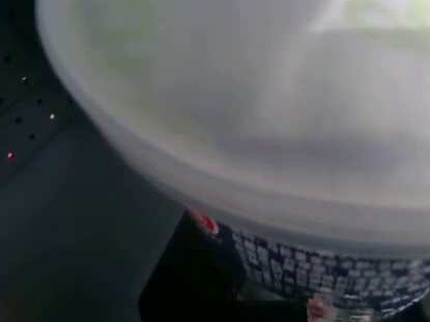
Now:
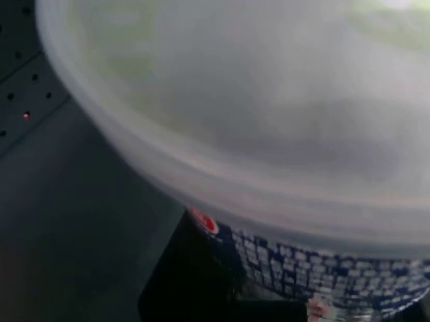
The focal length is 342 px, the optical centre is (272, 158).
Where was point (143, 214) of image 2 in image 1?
[130, 247]
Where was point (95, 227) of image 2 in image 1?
[83, 263]
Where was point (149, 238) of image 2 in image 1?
[137, 270]
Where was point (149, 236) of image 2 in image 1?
[137, 268]
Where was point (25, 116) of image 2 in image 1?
[9, 158]
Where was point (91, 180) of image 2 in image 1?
[77, 217]
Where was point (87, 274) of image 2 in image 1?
[77, 311]
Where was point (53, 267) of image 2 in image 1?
[42, 307]
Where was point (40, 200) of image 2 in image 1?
[28, 240]
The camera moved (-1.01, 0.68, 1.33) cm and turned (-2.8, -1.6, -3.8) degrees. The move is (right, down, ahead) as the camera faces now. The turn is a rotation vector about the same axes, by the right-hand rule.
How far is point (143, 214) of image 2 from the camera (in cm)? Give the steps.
Match in image 1: (130, 247)
Lens distortion: small
Without the rotation = (130, 247) rotated by (2.8, 1.6, 3.8) degrees = (138, 219)
Disparity in x = 138 - 143 = -5 px, too small to triangulate
Estimated depth ~ 27.6 cm
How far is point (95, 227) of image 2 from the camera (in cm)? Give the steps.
Match in image 1: (83, 263)
Lens distortion: small
Without the rotation = (83, 263) rotated by (2.8, 1.6, 3.8) degrees = (92, 232)
Disparity in y = 232 - 227 = 5 px, too small to triangulate
Estimated depth ~ 26.7 cm
